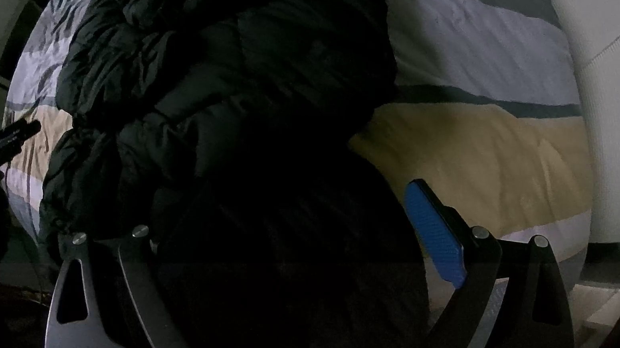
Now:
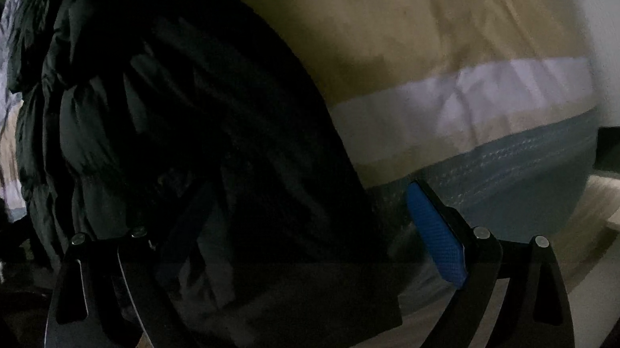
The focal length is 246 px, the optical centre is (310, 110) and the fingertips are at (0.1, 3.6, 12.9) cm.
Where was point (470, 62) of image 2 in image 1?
[510, 233]
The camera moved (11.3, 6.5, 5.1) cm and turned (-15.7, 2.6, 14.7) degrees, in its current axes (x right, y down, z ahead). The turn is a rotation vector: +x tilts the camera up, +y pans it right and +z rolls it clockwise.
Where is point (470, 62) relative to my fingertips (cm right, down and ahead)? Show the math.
In image 1: (510, 233)
Lens distortion: too large to triangulate
Estimated depth: about 17.8 cm
Right of the camera: about 13.9 cm
Down from the camera: about -4.2 cm
From the fingertips = (right, down, depth) - fingertips = (13.9, -4.2, 17.8) - (0.1, 3.6, 12.9) = (13.8, -7.8, 4.9) cm
Between the fingers? no
